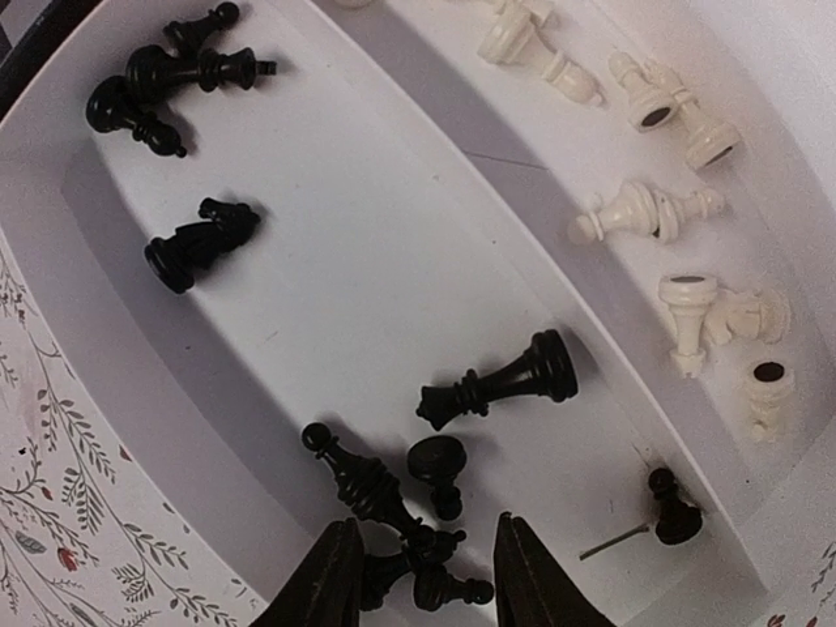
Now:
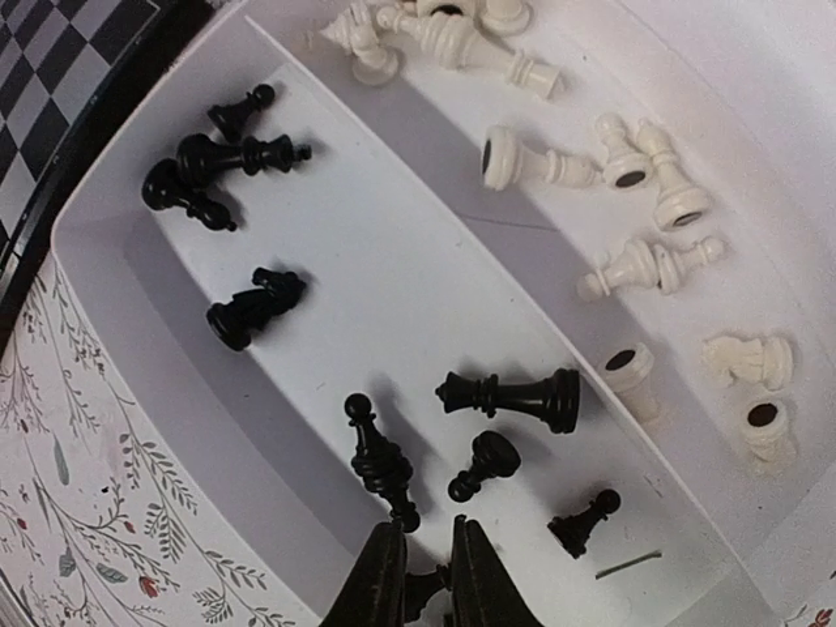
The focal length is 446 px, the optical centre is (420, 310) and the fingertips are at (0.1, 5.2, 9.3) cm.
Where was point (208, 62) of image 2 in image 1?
out of view
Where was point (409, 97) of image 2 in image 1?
[388, 22]
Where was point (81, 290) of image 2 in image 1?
[8, 227]
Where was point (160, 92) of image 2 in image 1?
[111, 1]
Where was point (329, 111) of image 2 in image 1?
[299, 31]
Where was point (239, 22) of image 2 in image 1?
out of view
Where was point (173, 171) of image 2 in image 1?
[121, 87]
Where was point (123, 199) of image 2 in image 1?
[64, 124]
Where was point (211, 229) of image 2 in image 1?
[158, 154]
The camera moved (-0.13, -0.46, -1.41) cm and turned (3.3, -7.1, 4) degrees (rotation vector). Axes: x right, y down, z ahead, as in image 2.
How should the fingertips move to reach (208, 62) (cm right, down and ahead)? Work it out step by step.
Match in image 1: out of view, so can't triangulate
Estimated depth ≈ 11.8 cm
Right of the camera ≈ -6.9 cm
Down from the camera ≈ -8.1 cm
From the fingertips = (right, down, depth) − fingertips = (-6.9, -8.1, 11.8) − (0.1, 5.2, 9.3) = (-7.0, -13.3, 2.5) cm
Between the fingers? no
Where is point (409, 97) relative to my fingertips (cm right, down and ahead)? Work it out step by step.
Match in image 1: (388, 22)
Lens distortion: too large to triangulate
Estimated depth ≈ 13.3 cm
Right of the camera ≈ -0.3 cm
Down from the camera ≈ -6.9 cm
From the fingertips = (right, down, depth) − fingertips = (-0.3, -6.9, 13.3) − (0.1, 5.2, 9.3) = (-0.4, -12.1, 4.0) cm
Between the fingers? no
